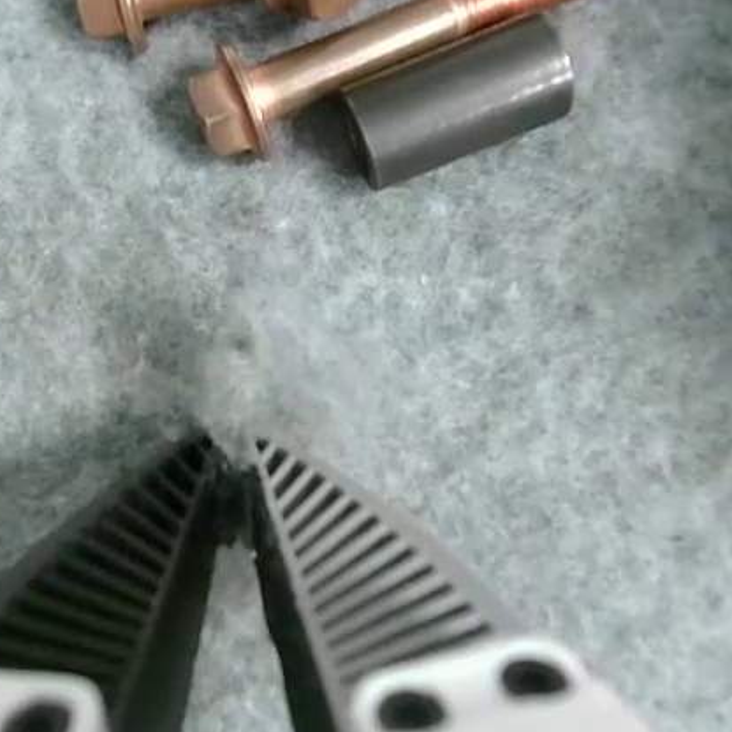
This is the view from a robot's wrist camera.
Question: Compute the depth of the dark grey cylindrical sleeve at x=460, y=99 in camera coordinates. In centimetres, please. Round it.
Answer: About 13 centimetres.

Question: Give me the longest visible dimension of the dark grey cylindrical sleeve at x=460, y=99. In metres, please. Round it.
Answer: Approximately 0.04 metres.

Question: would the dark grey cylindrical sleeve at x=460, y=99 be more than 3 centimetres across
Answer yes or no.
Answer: No

